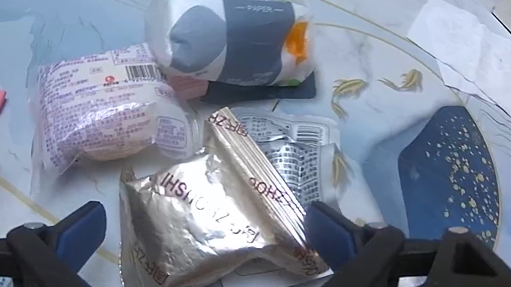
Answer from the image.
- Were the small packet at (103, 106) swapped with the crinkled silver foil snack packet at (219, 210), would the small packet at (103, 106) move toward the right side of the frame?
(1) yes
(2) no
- (1) yes
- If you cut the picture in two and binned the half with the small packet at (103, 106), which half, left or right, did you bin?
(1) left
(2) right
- (1) left
